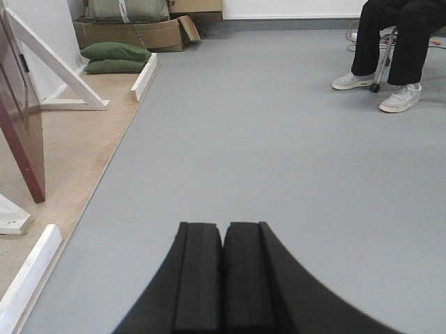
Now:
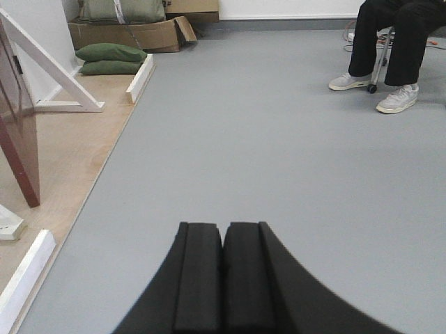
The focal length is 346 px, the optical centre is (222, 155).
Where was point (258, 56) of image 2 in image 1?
[261, 56]
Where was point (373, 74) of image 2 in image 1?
[376, 74]
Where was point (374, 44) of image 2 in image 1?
[377, 43]
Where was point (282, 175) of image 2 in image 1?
[285, 172]
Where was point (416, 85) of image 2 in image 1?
[419, 85]
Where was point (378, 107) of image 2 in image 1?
[381, 106]
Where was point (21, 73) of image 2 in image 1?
[27, 71]
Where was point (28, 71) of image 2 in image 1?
[34, 69]
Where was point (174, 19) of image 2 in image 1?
[178, 19]
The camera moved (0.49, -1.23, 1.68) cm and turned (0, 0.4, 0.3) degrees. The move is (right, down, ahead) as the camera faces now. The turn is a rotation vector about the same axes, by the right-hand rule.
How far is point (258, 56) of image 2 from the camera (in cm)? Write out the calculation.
Same point in image 1: (261, 56)
Lens distortion: small
Without the rotation = (261, 56) rotated by (0, -0.4, -0.3) degrees = (258, 56)
Disparity in x = 258 - 258 = 0 px, too small to triangulate
Depth ≈ 280.8 cm
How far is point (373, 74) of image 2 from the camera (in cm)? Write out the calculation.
Same point in image 1: (376, 74)
Lens distortion: small
Without the rotation = (376, 74) rotated by (0, -0.4, -0.3) degrees = (373, 73)
Disparity in y = 73 - 74 = -1 px, too small to triangulate
Depth ≈ 226.7 cm
